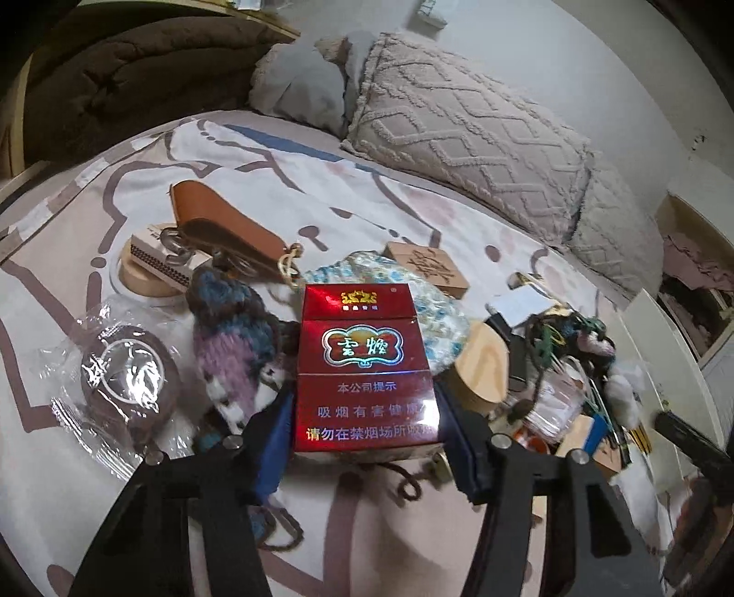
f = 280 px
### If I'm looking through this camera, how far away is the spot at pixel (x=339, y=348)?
107 millimeters or so.

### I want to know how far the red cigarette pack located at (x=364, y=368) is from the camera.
I'd estimate 103 millimeters.

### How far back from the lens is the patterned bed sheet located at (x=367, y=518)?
It's about 102 millimeters away.

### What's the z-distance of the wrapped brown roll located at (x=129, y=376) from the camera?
Somewhere near 77 millimeters.

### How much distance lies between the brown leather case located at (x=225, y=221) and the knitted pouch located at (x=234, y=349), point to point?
roughly 89 millimeters

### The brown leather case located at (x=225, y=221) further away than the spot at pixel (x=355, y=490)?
yep

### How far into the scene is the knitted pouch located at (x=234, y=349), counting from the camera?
Depth: 90 millimeters.

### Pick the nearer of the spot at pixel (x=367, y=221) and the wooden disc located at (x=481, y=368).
The wooden disc located at (x=481, y=368) sits closer.

